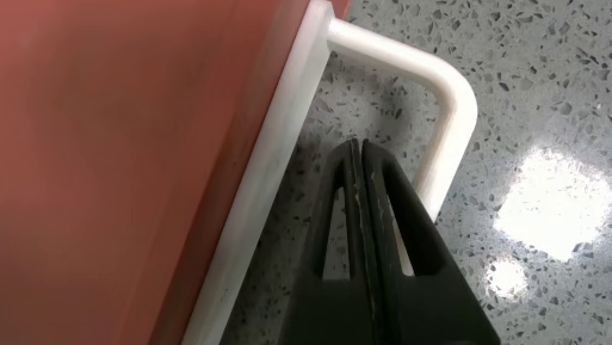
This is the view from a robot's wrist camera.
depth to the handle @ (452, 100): 10.4 centimetres
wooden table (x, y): Not visible
